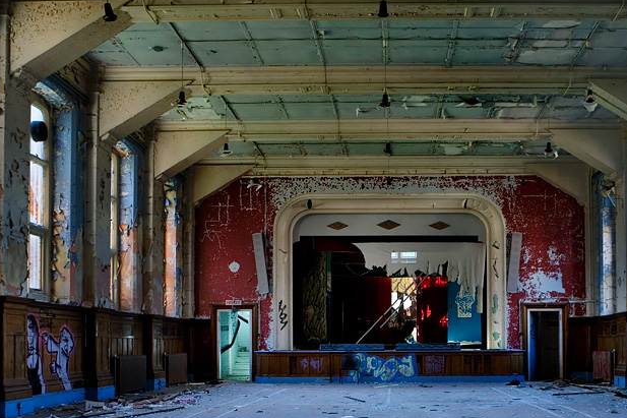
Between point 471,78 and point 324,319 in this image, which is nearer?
point 471,78

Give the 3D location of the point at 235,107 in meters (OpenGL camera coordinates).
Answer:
(-1.57, 2.05, -16.45)

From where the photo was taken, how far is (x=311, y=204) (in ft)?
71.8

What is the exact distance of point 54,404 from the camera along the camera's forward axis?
1187 centimetres

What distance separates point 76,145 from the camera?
13518 millimetres

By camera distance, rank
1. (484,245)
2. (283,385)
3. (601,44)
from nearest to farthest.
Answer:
(601,44) < (283,385) < (484,245)

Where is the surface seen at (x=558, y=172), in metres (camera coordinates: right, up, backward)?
(6.17, 0.93, -19.70)

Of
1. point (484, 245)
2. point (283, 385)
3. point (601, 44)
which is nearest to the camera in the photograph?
point (601, 44)

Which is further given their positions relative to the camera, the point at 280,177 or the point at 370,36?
the point at 280,177

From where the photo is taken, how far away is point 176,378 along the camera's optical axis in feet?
59.2

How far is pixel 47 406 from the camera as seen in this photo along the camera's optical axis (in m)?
11.6

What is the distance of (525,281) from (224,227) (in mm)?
7974

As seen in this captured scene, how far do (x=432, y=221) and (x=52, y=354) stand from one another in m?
13.2

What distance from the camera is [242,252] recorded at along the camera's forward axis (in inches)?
826

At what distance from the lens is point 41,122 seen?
41.0 feet

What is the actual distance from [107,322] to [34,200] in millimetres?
2641

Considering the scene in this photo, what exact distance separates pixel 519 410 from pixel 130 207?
8815mm

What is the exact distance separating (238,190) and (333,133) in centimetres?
456

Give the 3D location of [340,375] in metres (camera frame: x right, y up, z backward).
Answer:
(0.68, -4.12, -19.53)

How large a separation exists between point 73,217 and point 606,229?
11.9m

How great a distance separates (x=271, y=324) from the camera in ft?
67.9

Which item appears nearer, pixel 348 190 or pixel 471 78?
pixel 471 78

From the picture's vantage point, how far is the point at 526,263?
20088 mm
